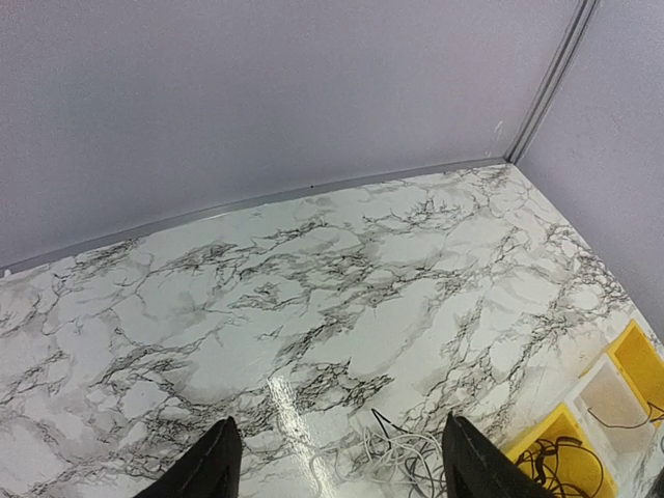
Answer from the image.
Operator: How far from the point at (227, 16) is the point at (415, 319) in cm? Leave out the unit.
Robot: 44.5
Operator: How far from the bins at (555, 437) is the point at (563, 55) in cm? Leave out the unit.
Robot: 74.1
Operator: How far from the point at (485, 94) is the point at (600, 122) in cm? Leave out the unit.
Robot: 27.7
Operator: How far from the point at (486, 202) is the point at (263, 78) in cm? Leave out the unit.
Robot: 46.9
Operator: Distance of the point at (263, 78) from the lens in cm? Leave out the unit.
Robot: 41.0
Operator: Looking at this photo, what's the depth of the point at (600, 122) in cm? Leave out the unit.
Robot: 57.1
